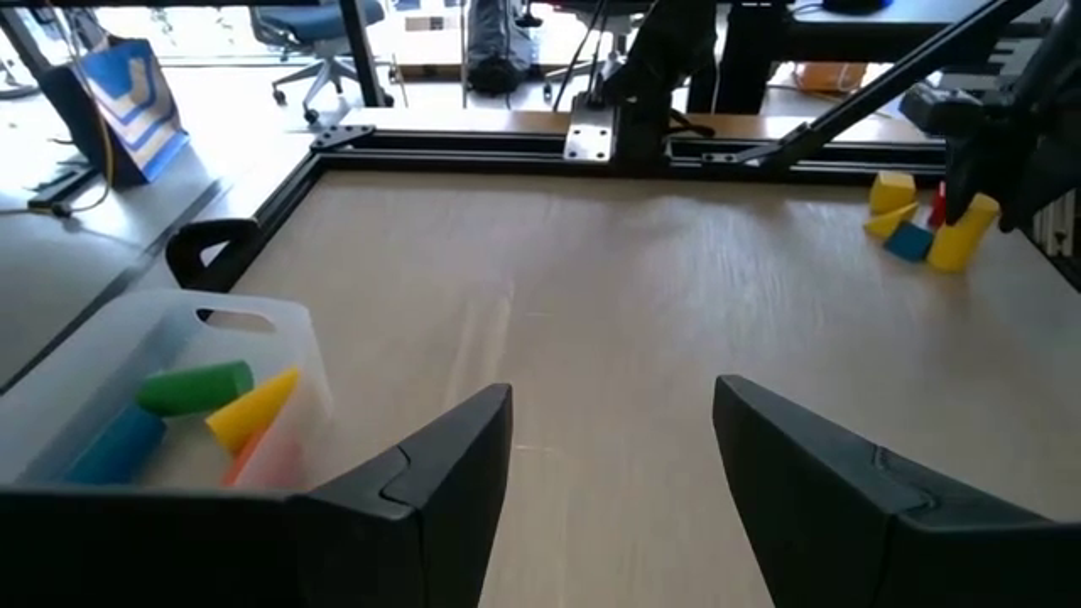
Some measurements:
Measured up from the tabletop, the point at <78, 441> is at 3.8 cm.
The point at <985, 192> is 6.6 cm above the tabletop.
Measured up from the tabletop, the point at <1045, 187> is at 8.3 cm.
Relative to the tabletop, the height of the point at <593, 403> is 0.0 cm.
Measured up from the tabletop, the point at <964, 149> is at 10.6 cm.
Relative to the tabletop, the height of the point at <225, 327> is 5.8 cm.
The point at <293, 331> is 6.8 cm above the tabletop.
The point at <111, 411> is 3.5 cm above the tabletop.
